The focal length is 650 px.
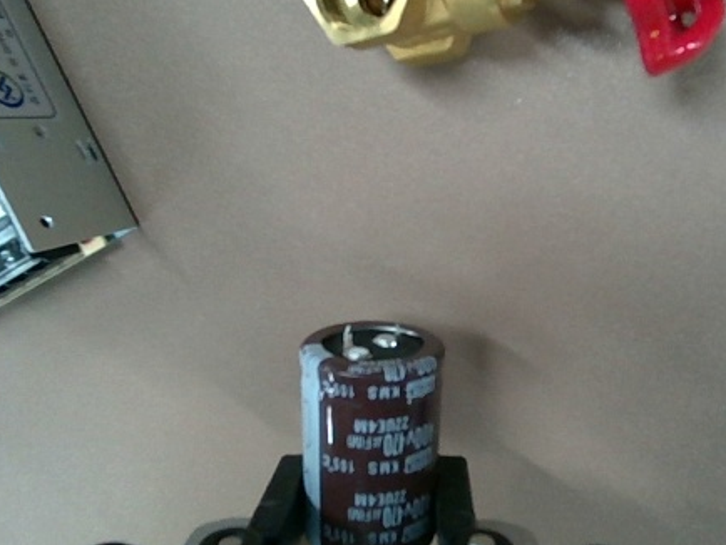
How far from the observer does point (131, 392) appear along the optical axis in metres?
0.216

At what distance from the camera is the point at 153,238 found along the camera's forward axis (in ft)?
0.649

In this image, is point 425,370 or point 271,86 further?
point 271,86

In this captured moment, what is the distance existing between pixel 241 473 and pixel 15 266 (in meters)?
0.091

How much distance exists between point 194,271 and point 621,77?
0.128 metres

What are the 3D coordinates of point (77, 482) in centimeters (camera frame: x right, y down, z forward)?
(-10.0, 7.4, 23.6)

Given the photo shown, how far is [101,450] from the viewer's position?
22.7 centimetres

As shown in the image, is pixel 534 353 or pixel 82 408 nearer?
pixel 534 353

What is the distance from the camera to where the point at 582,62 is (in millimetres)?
141

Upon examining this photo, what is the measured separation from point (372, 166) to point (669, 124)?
2.81 inches

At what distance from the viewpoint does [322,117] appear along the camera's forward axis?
0.169 meters

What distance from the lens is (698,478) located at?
153 millimetres

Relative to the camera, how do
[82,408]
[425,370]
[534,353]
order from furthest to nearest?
[82,408] > [534,353] > [425,370]

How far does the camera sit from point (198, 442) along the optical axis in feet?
0.690

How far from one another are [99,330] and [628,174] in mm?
166

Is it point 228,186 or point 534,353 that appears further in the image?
point 228,186

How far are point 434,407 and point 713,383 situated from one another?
6.8cm

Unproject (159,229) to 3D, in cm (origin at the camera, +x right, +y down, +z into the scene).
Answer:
(-6.0, -1.3, 19.6)

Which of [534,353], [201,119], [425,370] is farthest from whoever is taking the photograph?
[201,119]

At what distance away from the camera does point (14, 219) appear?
0.167 metres

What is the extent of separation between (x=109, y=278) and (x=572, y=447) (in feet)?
0.481

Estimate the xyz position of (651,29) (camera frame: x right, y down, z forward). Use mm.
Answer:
(47, -39, 101)

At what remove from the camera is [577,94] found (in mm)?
143
